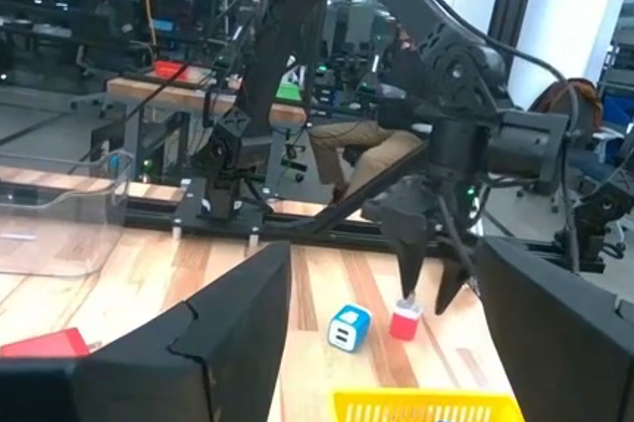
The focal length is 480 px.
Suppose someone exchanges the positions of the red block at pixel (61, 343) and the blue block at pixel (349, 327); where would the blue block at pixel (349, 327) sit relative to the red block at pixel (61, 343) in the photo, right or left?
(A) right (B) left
B
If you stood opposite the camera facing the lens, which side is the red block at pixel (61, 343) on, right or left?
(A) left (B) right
B
